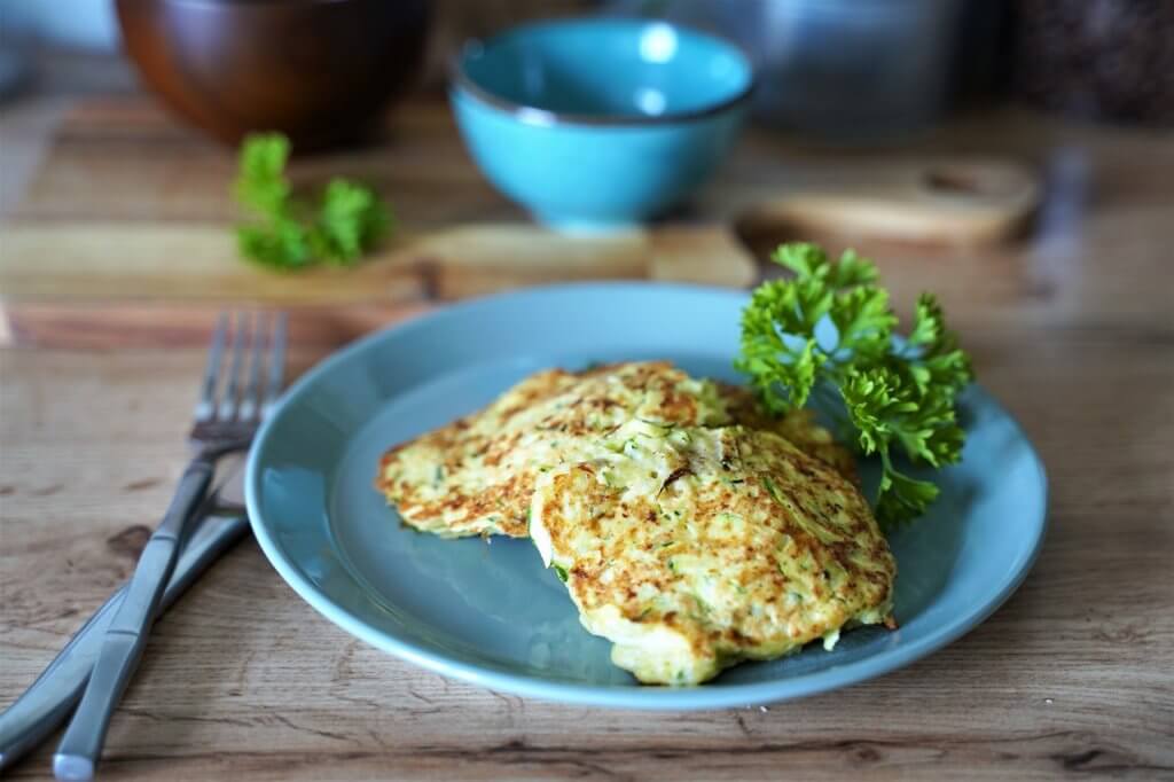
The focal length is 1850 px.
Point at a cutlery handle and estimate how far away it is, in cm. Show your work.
Position in the image: (128, 631)
Endpoints: (64, 779), (203, 454)
Size in pixels = √((203 - 64)² + (779 - 454)²) = 353 px
Real size ≈ 8.7 cm
Distance from the camera = focal length · real size / size in pixels = 1850 · 8.7 / 353 = 45.6 cm
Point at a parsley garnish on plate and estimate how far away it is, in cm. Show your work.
Position in the image: (860, 368)
Endpoints: (773, 255), (946, 464)
Size in pixels = √((946 - 773)² + (464 - 255)²) = 271 px
Real size ≈ 7.6 cm
Distance from the camera = focal length · real size / size in pixels = 1850 · 7.6 / 271 = 51.9 cm
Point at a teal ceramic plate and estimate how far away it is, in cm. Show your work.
Position in the image: (505, 577)
Endpoints: (252, 471), (1033, 553)
Size in pixels = √((1033 - 252)² + (553 - 471)²) = 785 px
Real size ≈ 21.1 cm
Distance from the camera = focal length · real size / size in pixels = 1850 · 21.1 / 785 = 49.7 cm
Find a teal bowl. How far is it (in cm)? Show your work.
Position in the image: (600, 116)
Endpoints: (456, 120), (743, 109)
Size in pixels = √((743 - 456)² + (120 - 109)²) = 287 px
Real size ≈ 10.1 cm
Distance from the camera = focal length · real size / size in pixels = 1850 · 10.1 / 287 = 65.1 cm
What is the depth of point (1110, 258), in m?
0.669
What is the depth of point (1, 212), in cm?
66.0
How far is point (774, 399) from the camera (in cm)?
52.0
